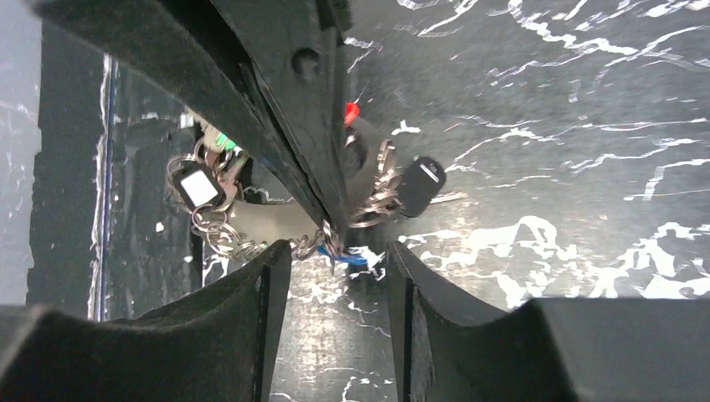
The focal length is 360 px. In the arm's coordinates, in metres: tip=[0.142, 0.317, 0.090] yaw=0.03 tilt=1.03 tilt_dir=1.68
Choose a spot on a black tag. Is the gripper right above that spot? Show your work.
Black tag: at (420, 188)
Going straight down, the gripper lands at: (356, 251)
Offset right in the image ≈ 0.039 m
Offset up in the image ≈ 0.037 m
Image right, in the arm's axes = (cos(yaw), sin(yaw)) = (cos(0.03), sin(0.03)) = (1.000, 0.030)
Image up, in the arm's axes = (-sin(yaw), cos(yaw)) = (-0.030, 1.000)
Move = offset right × image right + offset up × image up = 0.039 × (1.000, 0.030) + 0.037 × (-0.030, 1.000) = (0.038, 0.038) m
Target = tip + move = (0.142, 0.317) + (0.038, 0.038) = (0.180, 0.355) m
Length of the move = √(0.038² + 0.038²) = 0.054 m
Lined up (within 0.02 m)? 0.054 ≥ 0.02, so no
